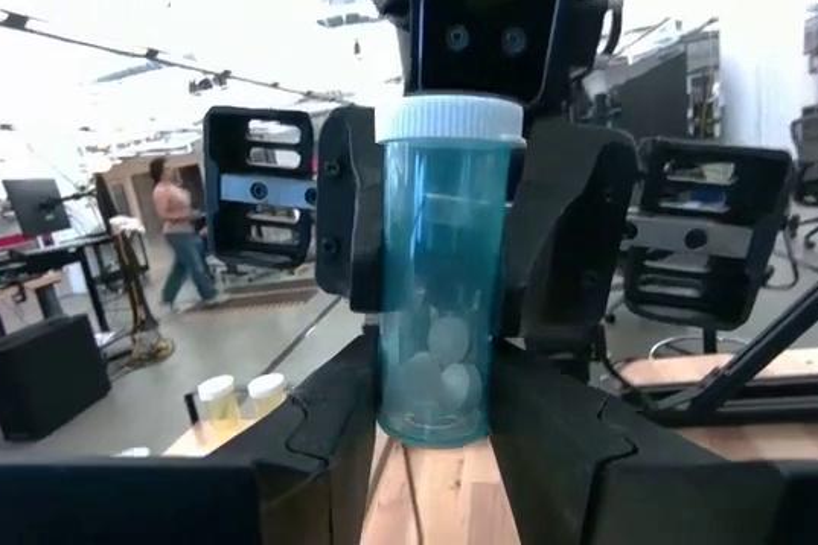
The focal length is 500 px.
> For the cap @ (425, 116), what's the left/right correction for the gripper?
0.5 cm to the left
> From the camera's perspective on the wrist, up or down to point at the blue bottle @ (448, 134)?
[1] down
[2] up
[2]
> Tell me the distance from the viewpoint to the cap @ (425, 116).
[1] 8.4 cm
[2] 5.4 cm
[3] 13.1 cm
[4] 20.5 cm
[1]
